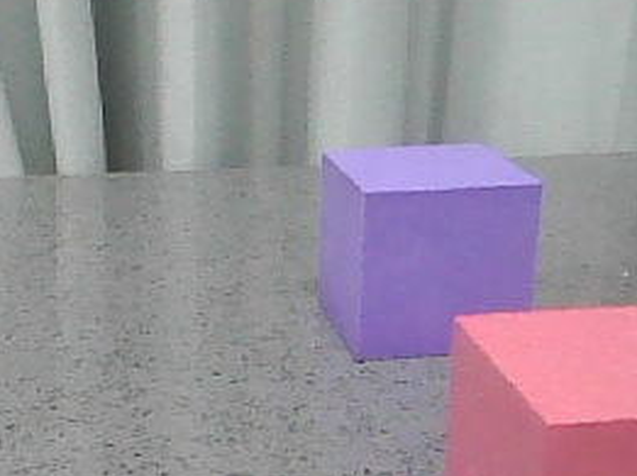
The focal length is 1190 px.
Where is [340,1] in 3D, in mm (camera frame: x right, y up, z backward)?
(11, 126, -653)

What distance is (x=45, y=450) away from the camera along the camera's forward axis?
1.117 ft

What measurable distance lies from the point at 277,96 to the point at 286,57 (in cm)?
2.3

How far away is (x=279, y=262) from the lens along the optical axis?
0.507m

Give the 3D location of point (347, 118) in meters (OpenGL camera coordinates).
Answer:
(0.016, 0.066, -0.671)

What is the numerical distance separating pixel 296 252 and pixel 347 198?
10.9 centimetres

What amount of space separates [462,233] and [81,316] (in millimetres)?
147

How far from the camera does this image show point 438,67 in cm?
71.4

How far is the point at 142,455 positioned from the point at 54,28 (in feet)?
1.128

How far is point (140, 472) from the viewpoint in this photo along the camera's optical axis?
330mm

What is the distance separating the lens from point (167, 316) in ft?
1.464

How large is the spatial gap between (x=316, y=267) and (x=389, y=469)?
17.5cm

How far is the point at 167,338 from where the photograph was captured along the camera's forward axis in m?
0.425

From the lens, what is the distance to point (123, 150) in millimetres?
673

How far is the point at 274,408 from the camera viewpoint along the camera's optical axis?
1.217ft

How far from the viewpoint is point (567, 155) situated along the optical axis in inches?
27.83

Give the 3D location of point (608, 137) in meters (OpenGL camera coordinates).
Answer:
(0.164, 0.056, -0.703)
